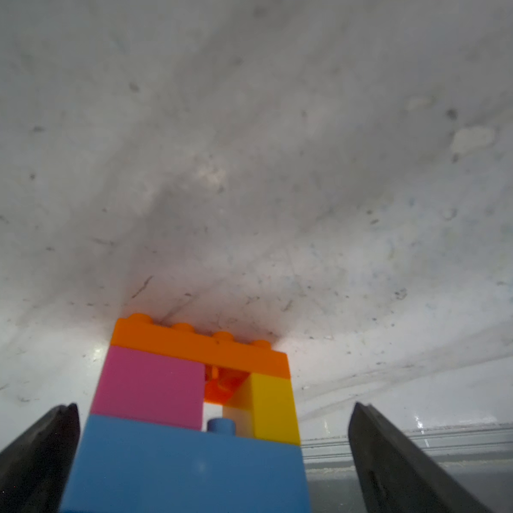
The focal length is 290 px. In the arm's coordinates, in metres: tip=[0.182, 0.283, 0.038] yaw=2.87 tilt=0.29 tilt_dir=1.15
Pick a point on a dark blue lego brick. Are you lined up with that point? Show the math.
Dark blue lego brick: at (142, 467)
Where the gripper would land: (216, 420)
Gap right in the image ≈ -0.019 m
Gap up in the image ≈ 0.015 m (measured in the arm's xy plane; from this camera angle, the point appears below the landing spot)
Image right, in the arm's axes = (cos(yaw), sin(yaw)) = (cos(2.87), sin(2.87)) = (-0.963, 0.268)
Image up, in the arm's axes = (-sin(yaw), cos(yaw)) = (-0.268, -0.963)
Move = gap right · image right + gap up · image up = -0.019 · (-0.963, 0.268) + 0.015 · (-0.268, -0.963) = (0.014, -0.020) m
Target = tip + move = (0.182, 0.283) + (0.014, -0.020) = (0.196, 0.263) m
Distance to move = √(0.014² + (-0.020)²) = 0.024 m
Lined up (within 0.02 m)? 0.024 ≥ 0.02, so no
